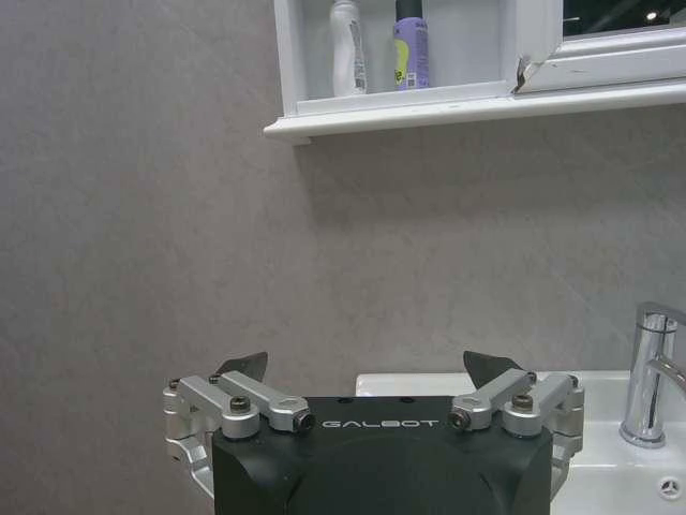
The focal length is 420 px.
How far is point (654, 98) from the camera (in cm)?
43.2
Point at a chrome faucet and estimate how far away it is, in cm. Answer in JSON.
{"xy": [658, 321], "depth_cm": 50.5}
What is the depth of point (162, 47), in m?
0.600
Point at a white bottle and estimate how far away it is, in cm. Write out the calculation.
Position in the image: (346, 31)
Edges: (333, 48), (362, 47)
Size in pixels = sqrt((362 - 333)^2 + (48 - 47)^2) = 29 px
True size: about 3.6 cm
Depth = focal length * true size / size in pixels = 420 * 3.6 / 29 = 52.1 cm
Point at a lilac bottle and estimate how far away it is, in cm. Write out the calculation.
Position in the image: (411, 31)
Edges: (395, 45), (426, 44)
Size in pixels = sqrt((426 - 395)^2 + (45 - 44)^2) = 31 px
True size: about 3.8 cm
Depth = focal length * true size / size in pixels = 420 * 3.8 / 31 = 51.5 cm
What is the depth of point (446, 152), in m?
0.578
